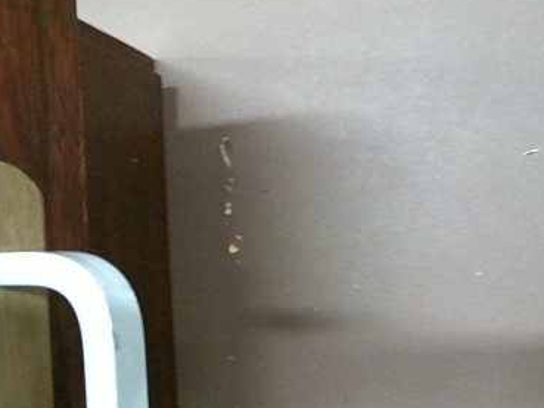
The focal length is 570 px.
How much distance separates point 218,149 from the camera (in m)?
0.282

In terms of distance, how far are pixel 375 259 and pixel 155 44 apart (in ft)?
0.495

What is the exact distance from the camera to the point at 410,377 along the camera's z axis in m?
0.245

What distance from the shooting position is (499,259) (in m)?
0.233

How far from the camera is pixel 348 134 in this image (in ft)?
0.849

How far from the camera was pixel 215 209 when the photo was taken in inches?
11.08

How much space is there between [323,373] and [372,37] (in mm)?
154

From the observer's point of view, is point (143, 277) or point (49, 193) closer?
point (49, 193)

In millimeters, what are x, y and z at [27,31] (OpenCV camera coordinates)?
(-67, -47, 171)

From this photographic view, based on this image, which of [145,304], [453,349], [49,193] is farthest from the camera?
[145,304]

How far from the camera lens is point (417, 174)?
0.246 m

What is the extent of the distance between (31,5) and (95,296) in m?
0.092

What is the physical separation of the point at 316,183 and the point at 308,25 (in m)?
0.072

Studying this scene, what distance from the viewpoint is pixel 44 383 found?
15.4 cm

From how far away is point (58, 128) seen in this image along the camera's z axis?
17.7 cm

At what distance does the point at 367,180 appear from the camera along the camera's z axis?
255 mm

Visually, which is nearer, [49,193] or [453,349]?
[49,193]

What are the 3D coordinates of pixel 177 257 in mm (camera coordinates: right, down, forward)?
(-46, 27, 288)

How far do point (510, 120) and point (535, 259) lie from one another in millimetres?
60

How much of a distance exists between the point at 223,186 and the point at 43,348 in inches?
5.44

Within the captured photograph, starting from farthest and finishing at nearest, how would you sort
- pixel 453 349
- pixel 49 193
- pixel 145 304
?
pixel 145 304 > pixel 453 349 > pixel 49 193

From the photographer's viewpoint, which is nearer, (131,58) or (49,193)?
(49,193)

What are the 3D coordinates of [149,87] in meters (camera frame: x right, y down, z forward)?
(-0.056, -0.053, 0.279)
